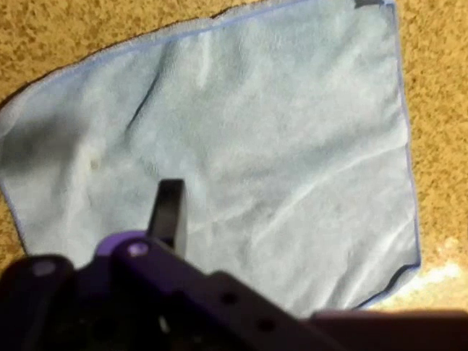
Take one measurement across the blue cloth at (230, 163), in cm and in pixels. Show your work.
Real size ≈ 39.6 cm
Edge pixels: (3, 194), (410, 139)
Size in pixels = sqrt((410 - 3)^2 + (194 - 139)^2) = 411 px
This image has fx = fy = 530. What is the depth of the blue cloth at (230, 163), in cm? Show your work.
Distance = focal length * real size / size in pixels = 530 * 39.6 / 411 = 51.1 cm
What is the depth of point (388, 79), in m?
0.523
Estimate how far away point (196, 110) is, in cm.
48.7
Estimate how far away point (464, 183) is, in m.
0.587
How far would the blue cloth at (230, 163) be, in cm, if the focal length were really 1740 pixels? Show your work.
Distance = focal length * real size / size in pixels = 1740 * 39.6 / 411 = 167.6 cm
